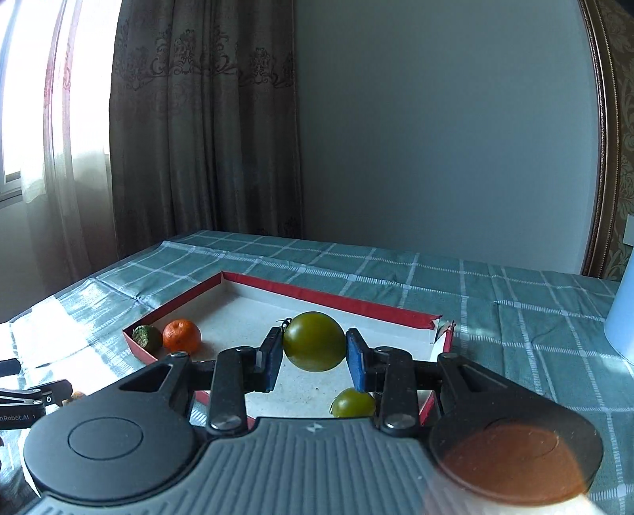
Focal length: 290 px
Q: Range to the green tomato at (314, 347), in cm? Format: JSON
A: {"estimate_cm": 12.6}
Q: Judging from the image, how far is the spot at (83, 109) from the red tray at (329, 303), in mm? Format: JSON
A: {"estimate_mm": 945}
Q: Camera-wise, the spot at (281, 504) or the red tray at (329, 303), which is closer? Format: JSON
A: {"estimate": "spot at (281, 504)"}
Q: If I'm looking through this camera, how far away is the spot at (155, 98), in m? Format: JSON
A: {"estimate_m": 0.767}
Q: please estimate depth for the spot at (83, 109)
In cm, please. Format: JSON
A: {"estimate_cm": 62.1}
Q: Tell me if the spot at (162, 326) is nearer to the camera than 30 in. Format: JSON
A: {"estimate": true}
